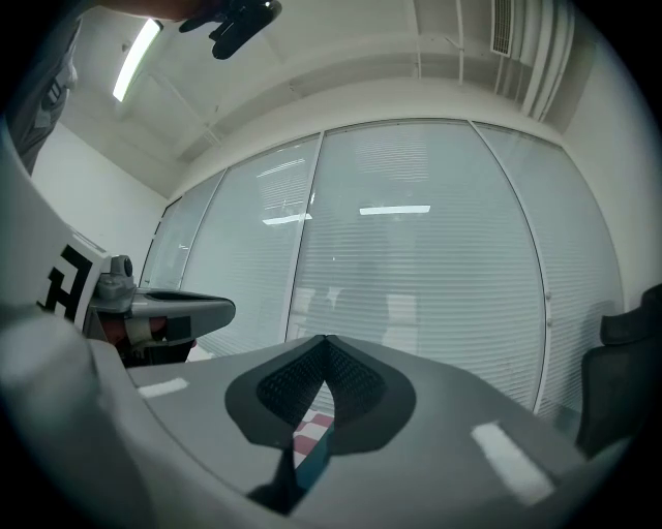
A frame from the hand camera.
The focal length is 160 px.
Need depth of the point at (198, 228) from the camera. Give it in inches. Around 42.0 inches
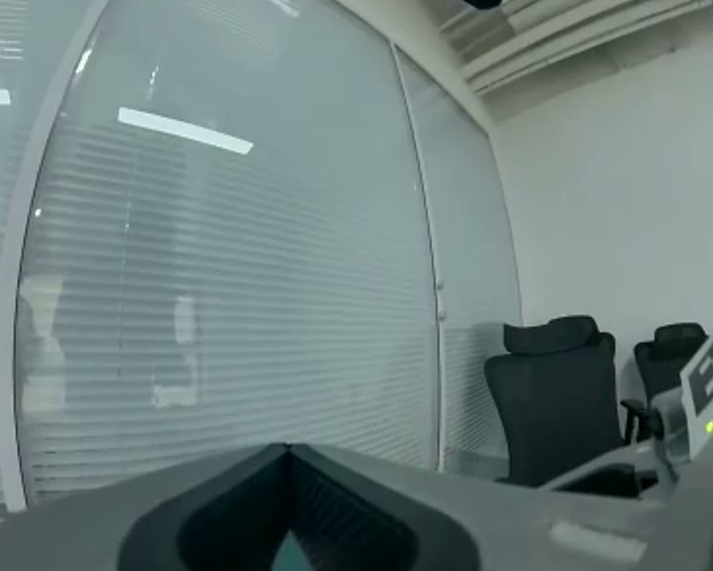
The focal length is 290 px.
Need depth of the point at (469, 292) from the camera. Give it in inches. Around 46.9 inches
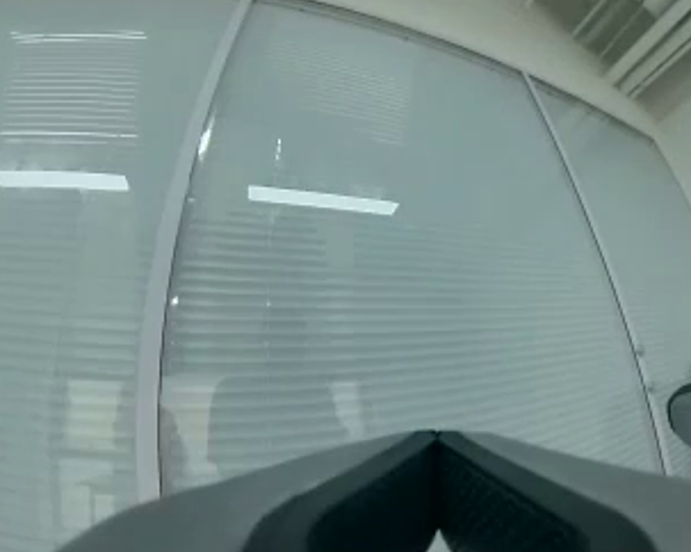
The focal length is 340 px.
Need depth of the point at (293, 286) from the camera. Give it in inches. Around 22.4 inches
